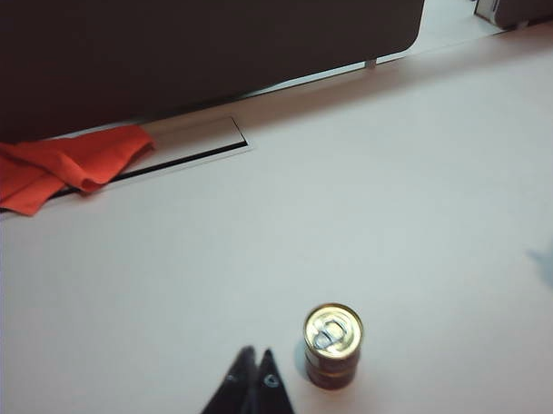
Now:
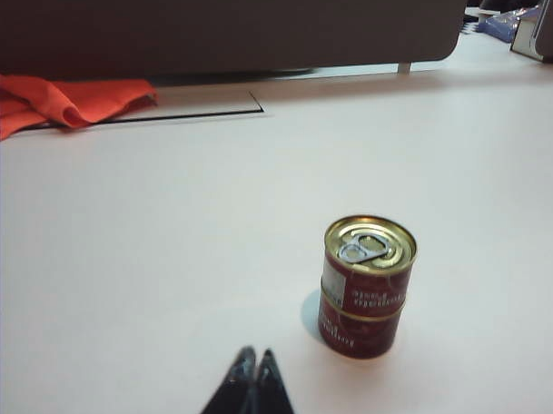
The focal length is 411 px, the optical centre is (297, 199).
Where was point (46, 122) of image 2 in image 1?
[65, 186]
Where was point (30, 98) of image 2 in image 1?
[45, 164]
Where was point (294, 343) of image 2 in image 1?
[291, 385]
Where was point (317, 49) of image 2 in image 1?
[287, 65]
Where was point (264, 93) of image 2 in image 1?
[246, 117]
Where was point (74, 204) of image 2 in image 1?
[114, 278]
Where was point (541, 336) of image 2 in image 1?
[456, 357]
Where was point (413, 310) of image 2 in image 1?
[370, 346]
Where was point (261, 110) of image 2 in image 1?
[245, 142]
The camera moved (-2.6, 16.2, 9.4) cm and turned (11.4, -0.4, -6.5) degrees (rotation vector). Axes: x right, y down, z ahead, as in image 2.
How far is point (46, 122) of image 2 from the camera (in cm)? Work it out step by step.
Same point in image 1: (65, 186)
Lens distortion: small
Without the rotation = (65, 186) rotated by (-11.4, 0.4, 6.5) degrees = (65, 242)
Disparity in y = 242 - 122 = 120 px
Pixels from centre = 242 - 199 = 43 px
Depth = (focal length × move down - pixels from centre × move ahead) / disparity = (411 × 16.2 - 43 × 9.4) / 120 = (6658.2 - 404.2) / 120 = 6254 / 120 = 52.1 cm
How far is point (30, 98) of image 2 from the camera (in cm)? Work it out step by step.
Same point in image 1: (45, 164)
Lens distortion: small
Without the rotation = (45, 164) rotated by (-11.4, 0.4, 6.5) degrees = (51, 218)
Disparity in y = 218 - 98 = 120 px
Pixels from centre = 218 - 199 = 19 px
Depth = (focal length × move down - pixels from centre × move ahead) / disparity = (411 × 16.2 - 19 × 9.4) / 120 = (6658.2 - 178.6) / 120 = 6479.6 / 120 = 54.0 cm
